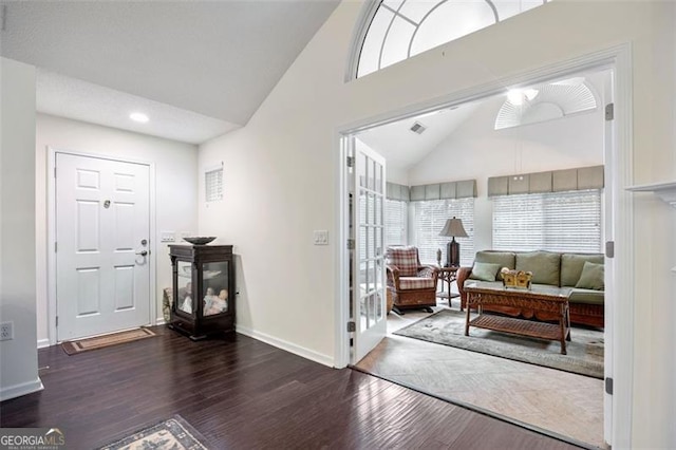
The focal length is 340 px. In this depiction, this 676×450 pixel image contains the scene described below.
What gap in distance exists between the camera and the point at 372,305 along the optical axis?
332 centimetres

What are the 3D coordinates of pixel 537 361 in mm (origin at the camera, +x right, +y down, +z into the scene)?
(1761, 1210, 2992)

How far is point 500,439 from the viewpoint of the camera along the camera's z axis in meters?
1.88

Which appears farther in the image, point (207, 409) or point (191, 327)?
point (191, 327)

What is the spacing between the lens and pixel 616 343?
5.48ft

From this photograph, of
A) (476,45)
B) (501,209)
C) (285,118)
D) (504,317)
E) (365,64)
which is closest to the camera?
(476,45)

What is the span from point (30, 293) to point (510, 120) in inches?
245

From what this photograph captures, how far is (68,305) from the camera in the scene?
11.6ft

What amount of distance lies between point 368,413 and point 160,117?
3406 millimetres

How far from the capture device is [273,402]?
227cm

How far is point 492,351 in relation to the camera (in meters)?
3.26

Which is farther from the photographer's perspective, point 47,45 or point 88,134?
point 88,134

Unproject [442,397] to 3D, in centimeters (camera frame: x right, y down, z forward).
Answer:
(72, 119, 234)

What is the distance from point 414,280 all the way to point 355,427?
2.99 metres

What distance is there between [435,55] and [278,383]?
103 inches

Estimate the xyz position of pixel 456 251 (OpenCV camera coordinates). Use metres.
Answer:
(1.98, 0.45, 5.64)

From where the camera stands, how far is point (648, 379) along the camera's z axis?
62.9 inches

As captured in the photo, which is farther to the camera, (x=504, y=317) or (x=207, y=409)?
(x=504, y=317)

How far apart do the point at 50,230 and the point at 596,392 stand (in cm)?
498

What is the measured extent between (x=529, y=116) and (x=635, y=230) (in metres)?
4.30

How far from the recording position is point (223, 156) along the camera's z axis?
418 cm

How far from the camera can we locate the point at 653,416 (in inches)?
62.2

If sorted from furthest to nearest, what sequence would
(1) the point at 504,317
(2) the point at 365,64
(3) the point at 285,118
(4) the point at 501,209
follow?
(4) the point at 501,209
(1) the point at 504,317
(3) the point at 285,118
(2) the point at 365,64
